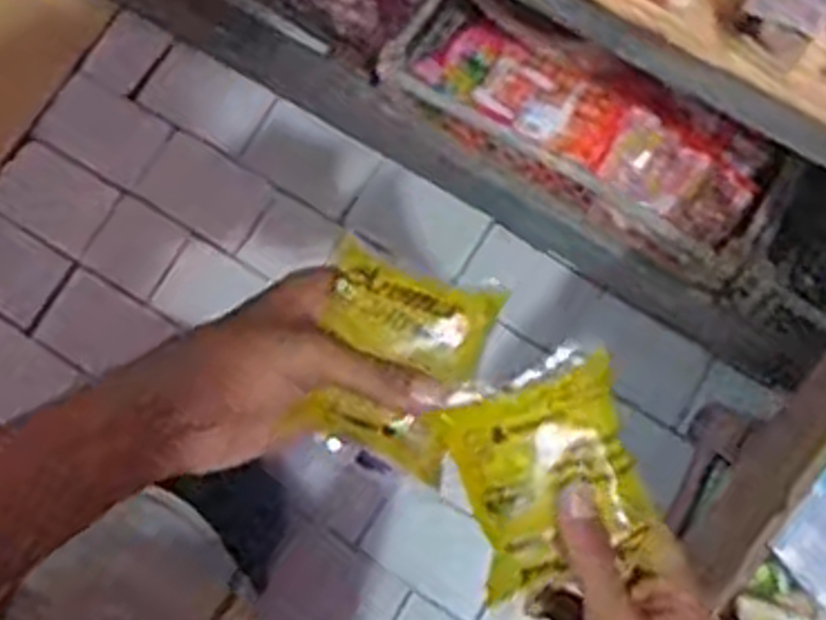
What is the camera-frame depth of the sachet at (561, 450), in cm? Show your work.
Opposite edges: (559, 349), (631, 578)
Physical span parallel to the image plane ~ 9.7 cm
Span in pixels = sqrt((631 - 559)**2 + (578 - 349)**2) = 240 px
Focal length ~ 1270 px
Distance = focal length * physical span / span in pixels = 1270 * 9.7 / 240 = 51.3 cm
